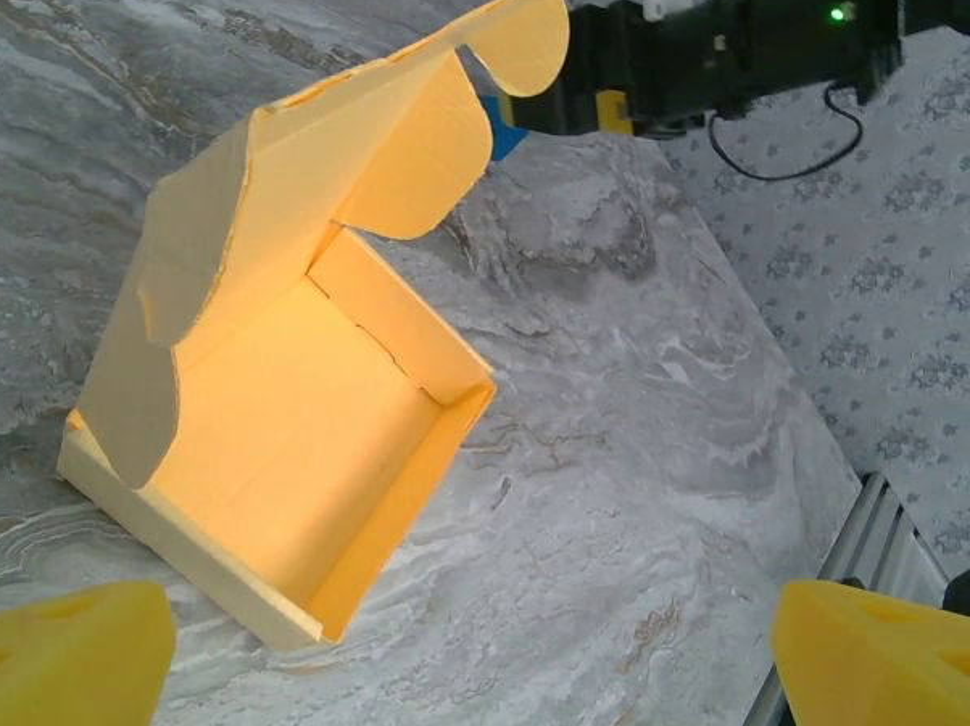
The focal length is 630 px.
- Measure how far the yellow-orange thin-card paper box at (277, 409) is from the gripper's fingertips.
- 0.202 m
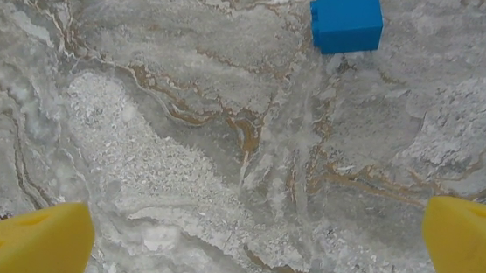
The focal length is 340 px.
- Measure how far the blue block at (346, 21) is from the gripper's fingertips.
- 0.150 m
